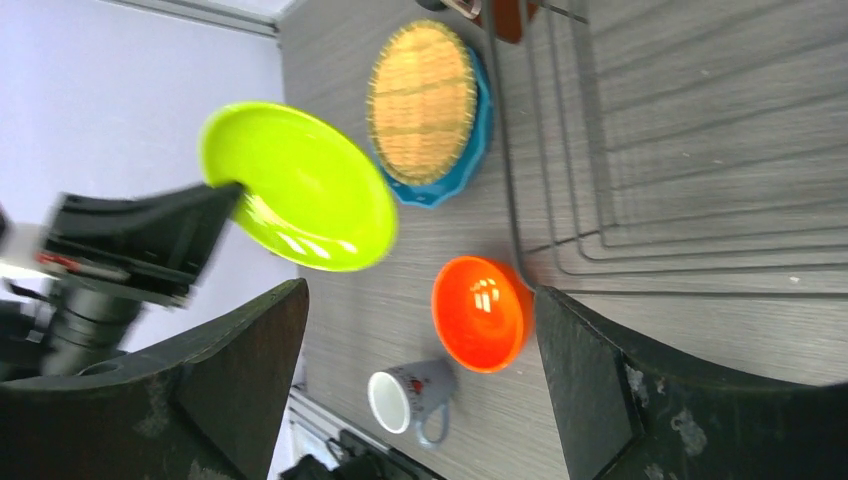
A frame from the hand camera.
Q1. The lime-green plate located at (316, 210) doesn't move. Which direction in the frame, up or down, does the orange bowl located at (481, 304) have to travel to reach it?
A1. Up

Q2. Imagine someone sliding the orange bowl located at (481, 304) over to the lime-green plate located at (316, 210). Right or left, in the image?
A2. Left

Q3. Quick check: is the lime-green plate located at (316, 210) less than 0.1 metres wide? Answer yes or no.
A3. No

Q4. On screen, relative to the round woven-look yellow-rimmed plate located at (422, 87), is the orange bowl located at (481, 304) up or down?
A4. Down

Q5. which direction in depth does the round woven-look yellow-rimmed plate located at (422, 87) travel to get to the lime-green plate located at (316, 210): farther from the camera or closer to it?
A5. Closer

